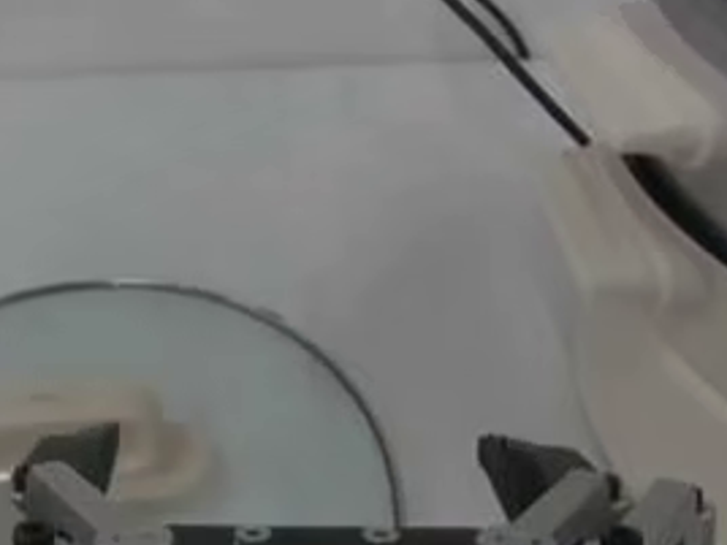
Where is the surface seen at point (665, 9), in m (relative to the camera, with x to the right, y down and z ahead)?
(0.102, -0.090, 0.314)

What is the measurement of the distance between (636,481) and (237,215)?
0.899 ft

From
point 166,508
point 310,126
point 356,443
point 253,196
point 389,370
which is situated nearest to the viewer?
point 166,508

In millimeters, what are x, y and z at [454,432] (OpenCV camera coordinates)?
(41, 75, 433)

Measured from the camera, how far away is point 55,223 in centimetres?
52.8

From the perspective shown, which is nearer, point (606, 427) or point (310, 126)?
point (606, 427)

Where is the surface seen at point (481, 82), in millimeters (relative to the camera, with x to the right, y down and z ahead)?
(88, -145, 688)

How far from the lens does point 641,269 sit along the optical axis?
1.051 ft

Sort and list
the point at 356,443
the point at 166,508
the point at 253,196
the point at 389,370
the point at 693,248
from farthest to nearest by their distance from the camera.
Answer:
1. the point at 253,196
2. the point at 389,370
3. the point at 356,443
4. the point at 166,508
5. the point at 693,248

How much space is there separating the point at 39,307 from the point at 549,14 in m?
0.45

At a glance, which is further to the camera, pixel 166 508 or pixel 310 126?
pixel 310 126

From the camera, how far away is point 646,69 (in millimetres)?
294

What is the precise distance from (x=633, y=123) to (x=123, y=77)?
1.582ft

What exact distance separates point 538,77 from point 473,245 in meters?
0.22

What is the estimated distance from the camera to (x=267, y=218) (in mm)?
547

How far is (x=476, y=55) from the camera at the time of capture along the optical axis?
2.328 feet

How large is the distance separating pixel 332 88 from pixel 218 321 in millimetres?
262

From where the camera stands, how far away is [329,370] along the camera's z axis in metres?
0.45

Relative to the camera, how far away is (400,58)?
0.70m

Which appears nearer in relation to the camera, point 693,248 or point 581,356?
point 693,248

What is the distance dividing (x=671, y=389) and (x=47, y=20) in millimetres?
499

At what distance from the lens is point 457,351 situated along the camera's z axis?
0.47m

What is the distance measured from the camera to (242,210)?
55.0 centimetres
